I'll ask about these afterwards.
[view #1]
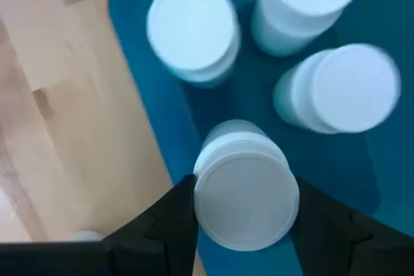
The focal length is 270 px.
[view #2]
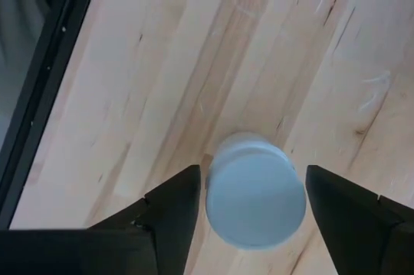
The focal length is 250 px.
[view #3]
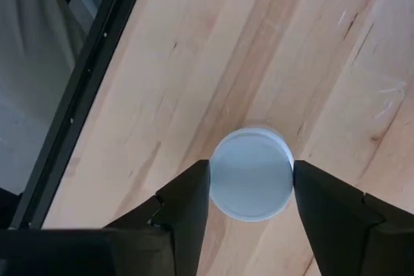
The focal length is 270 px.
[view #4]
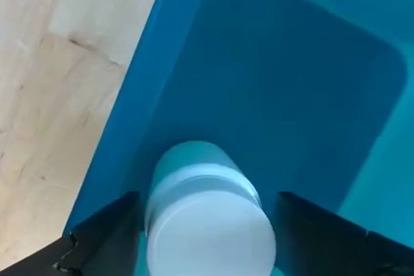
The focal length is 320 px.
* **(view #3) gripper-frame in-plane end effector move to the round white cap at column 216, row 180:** 17 mm to the left and 3 mm down.
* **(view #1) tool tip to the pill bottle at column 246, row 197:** 15 mm.
